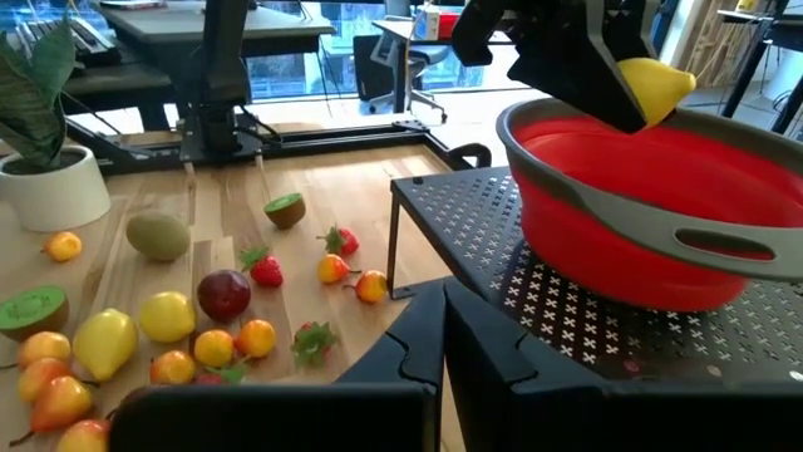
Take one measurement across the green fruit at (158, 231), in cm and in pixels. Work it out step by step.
True span: about 5.3 cm
Opposite edges: (158, 212), (158, 260)
Apparent span = 260 - 212 = 48 px
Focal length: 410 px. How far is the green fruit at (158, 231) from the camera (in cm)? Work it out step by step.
Distance from the camera = focal length * true span / apparent span = 410 * 5.3 / 48 = 45.3 cm
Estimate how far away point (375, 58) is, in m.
3.216
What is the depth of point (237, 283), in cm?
38.2
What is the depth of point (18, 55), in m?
0.439
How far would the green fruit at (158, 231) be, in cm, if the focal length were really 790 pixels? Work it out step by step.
Distance from the camera = focal length * true span / apparent span = 790 * 5.3 / 48 = 87.2 cm
